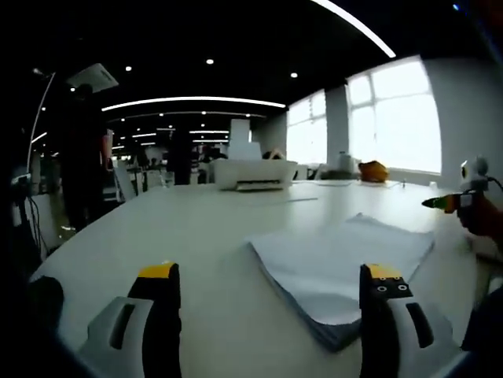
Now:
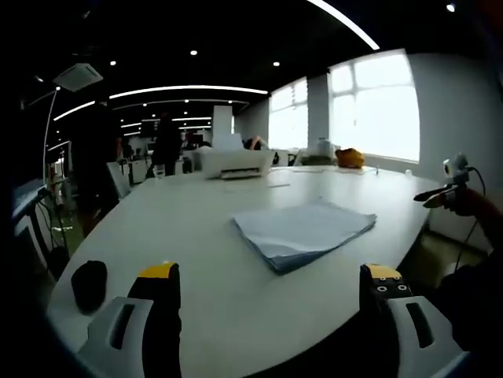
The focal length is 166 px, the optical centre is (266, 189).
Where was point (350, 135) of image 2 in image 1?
[370, 149]
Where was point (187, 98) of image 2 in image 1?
[204, 110]
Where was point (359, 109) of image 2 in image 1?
[379, 120]
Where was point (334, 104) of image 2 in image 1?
[353, 116]
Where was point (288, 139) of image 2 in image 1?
[306, 154]
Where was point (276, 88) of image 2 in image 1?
[293, 101]
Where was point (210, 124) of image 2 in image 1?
[227, 137]
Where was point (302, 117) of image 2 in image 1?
[320, 131]
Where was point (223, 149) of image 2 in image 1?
[240, 158]
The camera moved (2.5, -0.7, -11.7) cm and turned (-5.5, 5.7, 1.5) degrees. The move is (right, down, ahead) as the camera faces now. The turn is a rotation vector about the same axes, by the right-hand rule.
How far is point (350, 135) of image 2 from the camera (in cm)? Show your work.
In image 1: (370, 149)
Lens distortion: too large to triangulate
Depth by eye ≈ 257.1 cm
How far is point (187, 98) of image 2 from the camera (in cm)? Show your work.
In image 1: (204, 110)
Lens distortion: too large to triangulate
Depth by eye ≈ 420.8 cm
